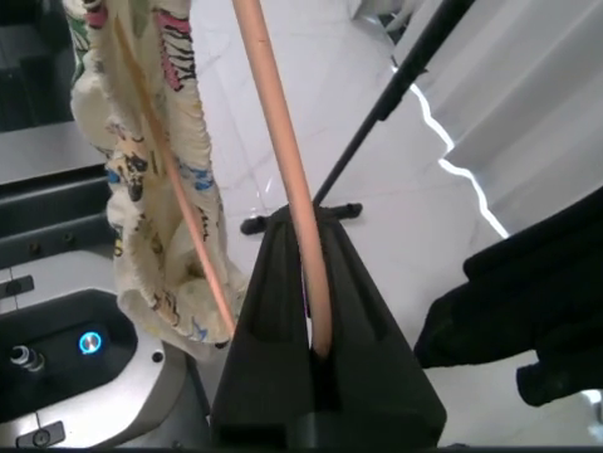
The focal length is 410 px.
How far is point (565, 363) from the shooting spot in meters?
0.403

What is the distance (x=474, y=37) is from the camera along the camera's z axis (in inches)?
59.01

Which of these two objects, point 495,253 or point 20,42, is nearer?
point 20,42

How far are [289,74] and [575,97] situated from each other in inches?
36.36

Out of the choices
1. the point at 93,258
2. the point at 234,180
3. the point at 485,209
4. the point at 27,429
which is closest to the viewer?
the point at 27,429

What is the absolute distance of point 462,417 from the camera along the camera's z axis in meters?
1.141

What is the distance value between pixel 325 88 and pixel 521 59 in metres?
0.651

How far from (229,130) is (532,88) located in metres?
0.964

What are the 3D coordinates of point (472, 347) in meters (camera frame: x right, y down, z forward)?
(0.263, 0.187, 0.647)

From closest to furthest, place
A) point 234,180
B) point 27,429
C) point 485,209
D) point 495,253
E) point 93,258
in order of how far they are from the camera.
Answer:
point 27,429
point 93,258
point 495,253
point 234,180
point 485,209

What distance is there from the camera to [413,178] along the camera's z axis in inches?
60.33

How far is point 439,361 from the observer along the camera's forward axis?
2.440 feet

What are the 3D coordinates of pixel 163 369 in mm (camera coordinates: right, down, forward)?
(-98, 101, 279)

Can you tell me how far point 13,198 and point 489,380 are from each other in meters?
1.307

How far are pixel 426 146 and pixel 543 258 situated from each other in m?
1.071

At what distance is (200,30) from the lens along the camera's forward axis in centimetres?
149.2

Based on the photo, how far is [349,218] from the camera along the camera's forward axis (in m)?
1.338

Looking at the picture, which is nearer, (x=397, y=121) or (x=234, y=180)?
(x=234, y=180)

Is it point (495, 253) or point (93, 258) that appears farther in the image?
point (495, 253)

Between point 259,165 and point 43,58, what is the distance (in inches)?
37.63

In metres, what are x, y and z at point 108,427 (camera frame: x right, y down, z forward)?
(-0.126, 0.131, 0.253)

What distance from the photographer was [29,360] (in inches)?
9.79

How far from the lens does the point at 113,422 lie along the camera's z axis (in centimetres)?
25.5
